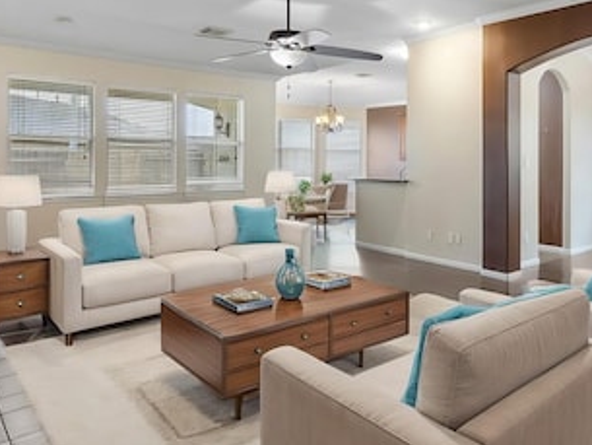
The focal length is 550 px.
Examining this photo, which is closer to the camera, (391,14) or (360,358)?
(360,358)

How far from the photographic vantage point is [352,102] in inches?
484

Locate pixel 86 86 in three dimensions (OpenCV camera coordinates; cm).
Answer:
(-253, -175, 739)

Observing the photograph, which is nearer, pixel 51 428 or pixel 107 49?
pixel 51 428

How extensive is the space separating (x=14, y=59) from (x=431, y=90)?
4.79m

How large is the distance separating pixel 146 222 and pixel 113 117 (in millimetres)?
3146

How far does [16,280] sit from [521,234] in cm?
458

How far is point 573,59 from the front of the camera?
21.2 feet

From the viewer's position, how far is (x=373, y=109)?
12.9 meters

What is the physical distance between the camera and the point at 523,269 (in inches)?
231

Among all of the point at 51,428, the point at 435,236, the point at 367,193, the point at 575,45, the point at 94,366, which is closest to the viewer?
the point at 51,428

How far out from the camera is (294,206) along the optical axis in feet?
29.2

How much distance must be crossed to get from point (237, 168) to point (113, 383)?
5.48 metres

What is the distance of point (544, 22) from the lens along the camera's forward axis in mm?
4637

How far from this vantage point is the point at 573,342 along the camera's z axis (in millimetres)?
1629

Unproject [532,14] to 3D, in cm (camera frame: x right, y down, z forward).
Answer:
(227, -200, 473)

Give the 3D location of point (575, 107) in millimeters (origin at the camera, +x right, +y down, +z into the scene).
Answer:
(3758, -1527, 6637)

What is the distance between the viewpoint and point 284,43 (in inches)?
163

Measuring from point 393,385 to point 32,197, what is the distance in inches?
137

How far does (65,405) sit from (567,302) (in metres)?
2.62

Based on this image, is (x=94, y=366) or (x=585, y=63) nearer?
(x=94, y=366)

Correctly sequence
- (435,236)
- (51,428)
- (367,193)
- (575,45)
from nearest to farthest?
1. (51,428)
2. (575,45)
3. (435,236)
4. (367,193)

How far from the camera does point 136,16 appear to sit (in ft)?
18.6
